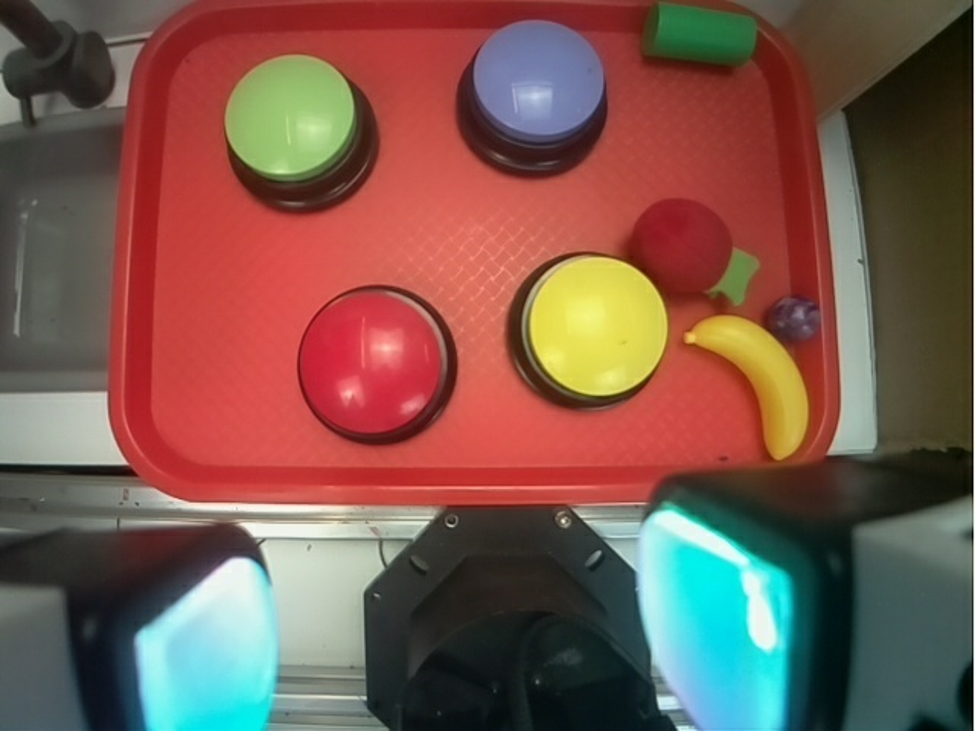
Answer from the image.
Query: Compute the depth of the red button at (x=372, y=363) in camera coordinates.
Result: Measured from the camera, the red button at (x=372, y=363) is 24.2 cm away.
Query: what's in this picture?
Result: it's a top-down view of big green, blue, red and yellow push buttons with a toy banana, a round red toy, a small purple ball and a green cylinder, with blurry gripper fingers at the bottom.
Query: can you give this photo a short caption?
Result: four colourful dome buttons and some toy food sit below a robot gripper.
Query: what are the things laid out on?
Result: a red plastic tray
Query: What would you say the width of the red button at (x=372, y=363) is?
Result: Width-wise, the red button at (x=372, y=363) comes in at 7.7 cm.
